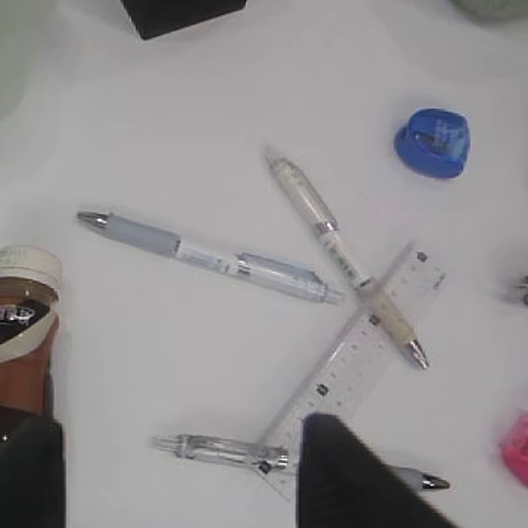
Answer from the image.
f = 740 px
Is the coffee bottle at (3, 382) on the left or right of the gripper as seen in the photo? Left.
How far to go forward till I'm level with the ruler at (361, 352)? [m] 0.246 m.
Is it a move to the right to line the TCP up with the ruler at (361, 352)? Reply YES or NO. YES.
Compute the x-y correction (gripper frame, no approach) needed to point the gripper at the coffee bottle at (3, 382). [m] Left by 0.073 m and down by 0.082 m.
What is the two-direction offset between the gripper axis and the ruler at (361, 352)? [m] Right by 0.095 m and down by 0.104 m.
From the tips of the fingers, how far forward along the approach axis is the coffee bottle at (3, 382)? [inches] 6.8 in.
